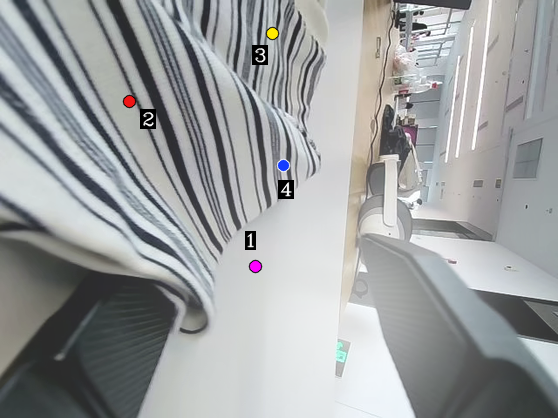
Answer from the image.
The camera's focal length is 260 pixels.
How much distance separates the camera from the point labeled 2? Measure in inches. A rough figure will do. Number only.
3
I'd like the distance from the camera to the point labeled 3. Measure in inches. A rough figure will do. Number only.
5
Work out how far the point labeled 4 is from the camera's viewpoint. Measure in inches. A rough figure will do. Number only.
6
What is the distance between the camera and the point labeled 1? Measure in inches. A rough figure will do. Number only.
6
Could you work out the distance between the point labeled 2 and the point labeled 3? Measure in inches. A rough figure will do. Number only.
4
